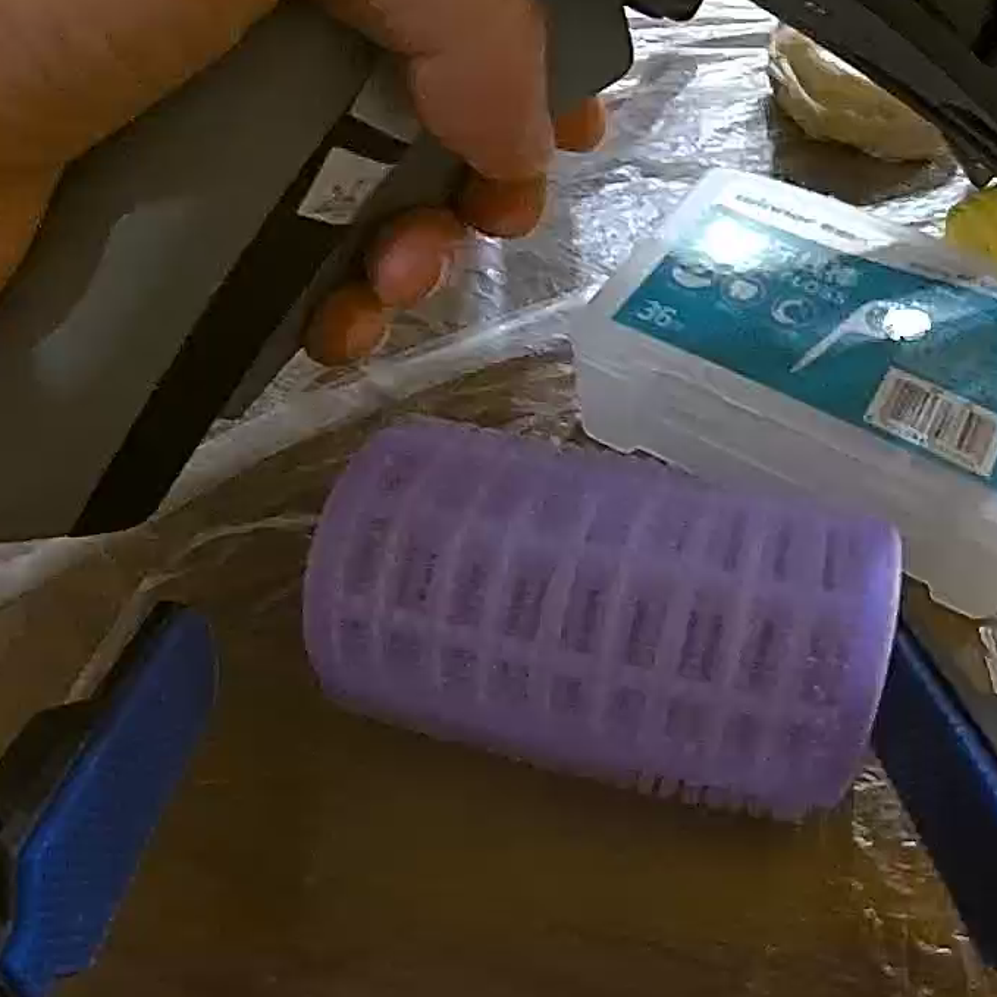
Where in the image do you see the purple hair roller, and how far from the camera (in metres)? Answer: (605, 604), 0.102 m
